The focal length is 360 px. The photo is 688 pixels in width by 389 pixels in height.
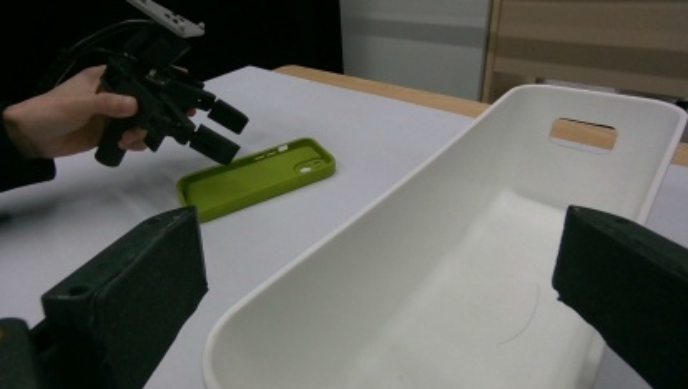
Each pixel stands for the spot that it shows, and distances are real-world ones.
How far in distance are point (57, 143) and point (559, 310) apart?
429 millimetres

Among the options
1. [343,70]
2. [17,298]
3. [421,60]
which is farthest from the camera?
[343,70]

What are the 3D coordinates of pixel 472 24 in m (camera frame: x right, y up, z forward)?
(0.485, 0.641, 1.349)

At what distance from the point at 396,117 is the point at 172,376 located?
36.8cm

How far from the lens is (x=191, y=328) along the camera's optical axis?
0.229 meters

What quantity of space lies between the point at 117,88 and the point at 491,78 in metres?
1.437

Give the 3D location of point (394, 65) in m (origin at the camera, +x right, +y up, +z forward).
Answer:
(0.232, 0.590, 1.649)

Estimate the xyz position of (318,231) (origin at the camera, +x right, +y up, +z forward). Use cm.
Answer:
(-2.1, -3.0, 29.5)

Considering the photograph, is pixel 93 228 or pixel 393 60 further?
pixel 393 60

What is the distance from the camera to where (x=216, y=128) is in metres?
0.491

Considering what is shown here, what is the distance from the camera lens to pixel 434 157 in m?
0.193

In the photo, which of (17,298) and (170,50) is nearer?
(17,298)

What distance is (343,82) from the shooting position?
647mm

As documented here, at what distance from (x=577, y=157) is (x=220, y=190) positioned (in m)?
0.308

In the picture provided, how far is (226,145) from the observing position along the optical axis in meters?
0.331

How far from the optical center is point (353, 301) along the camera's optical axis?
0.587 ft

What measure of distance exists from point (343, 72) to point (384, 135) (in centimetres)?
150.3

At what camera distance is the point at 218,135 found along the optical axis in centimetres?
32.8

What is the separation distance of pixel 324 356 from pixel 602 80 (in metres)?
1.446

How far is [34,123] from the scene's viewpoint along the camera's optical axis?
0.314m

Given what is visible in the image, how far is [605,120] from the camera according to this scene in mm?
238

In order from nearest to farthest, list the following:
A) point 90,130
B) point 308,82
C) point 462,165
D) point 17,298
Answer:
point 462,165 → point 17,298 → point 90,130 → point 308,82

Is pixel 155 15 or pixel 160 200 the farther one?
pixel 160 200
